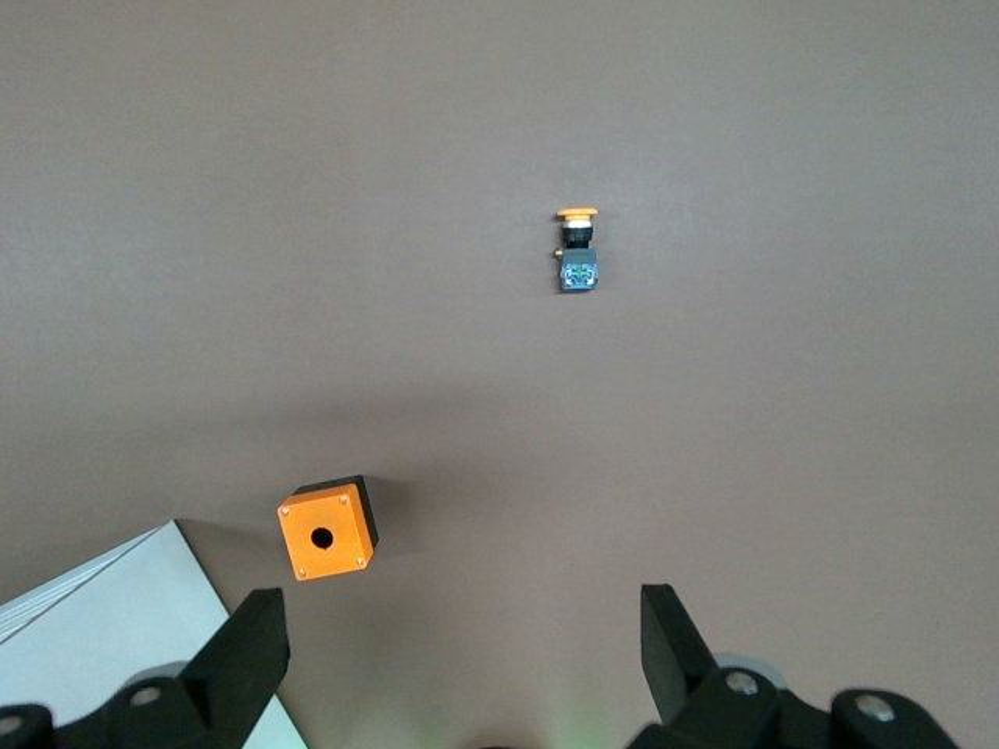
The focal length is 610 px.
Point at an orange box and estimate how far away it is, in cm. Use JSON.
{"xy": [328, 521], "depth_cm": 57.8}
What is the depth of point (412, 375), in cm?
61.8
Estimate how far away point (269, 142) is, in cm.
58.4
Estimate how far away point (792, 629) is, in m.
0.659
